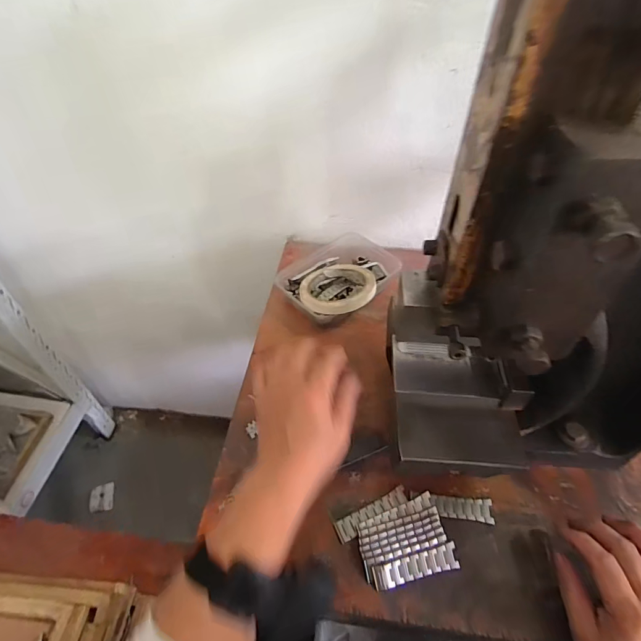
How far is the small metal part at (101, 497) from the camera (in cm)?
109.3
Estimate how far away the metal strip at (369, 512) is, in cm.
39.1
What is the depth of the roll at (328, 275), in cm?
54.4
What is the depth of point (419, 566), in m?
0.358
